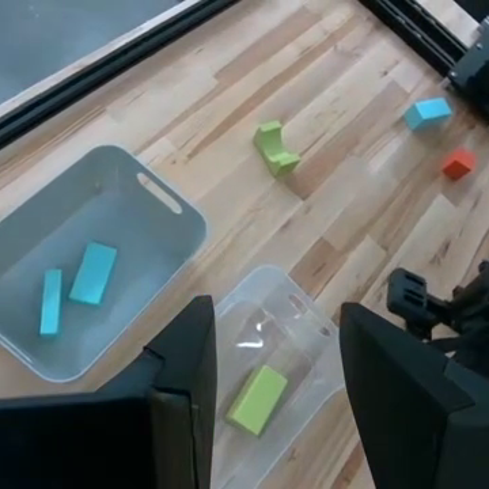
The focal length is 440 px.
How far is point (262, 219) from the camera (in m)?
0.536
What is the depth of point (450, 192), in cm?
64.5
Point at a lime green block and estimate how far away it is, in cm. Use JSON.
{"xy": [260, 395], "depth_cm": 42.7}
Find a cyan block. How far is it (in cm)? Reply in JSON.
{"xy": [428, 113], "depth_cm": 64.6}
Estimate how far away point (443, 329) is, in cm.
55.0
